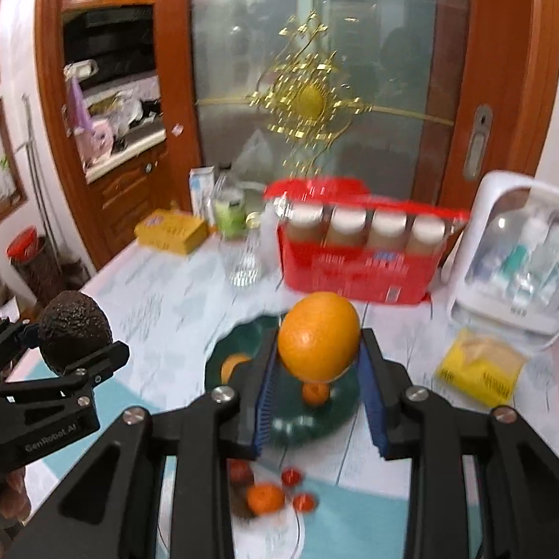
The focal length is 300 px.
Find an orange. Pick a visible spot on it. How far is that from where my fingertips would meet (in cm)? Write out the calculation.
Where the fingertips would meet: pixel (320, 341), depth ≈ 12.9 cm
Orange: pixel (319, 336), depth ≈ 10.0 cm
Forward = object depth - fingertip depth = 10.0 - 12.9 = -2.9 cm
Right of the fingertips ≈ -0.1 cm
Down from the fingertips ≈ -1.0 cm
Total distance = sqrt(forward^2 + right^2 + down^2) = sqrt((-2.9)^2 + (-0.1)^2 + (-1.0)^2) = 3.1 cm
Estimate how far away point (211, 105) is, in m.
0.625
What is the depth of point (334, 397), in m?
0.412
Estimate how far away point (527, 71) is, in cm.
36.5
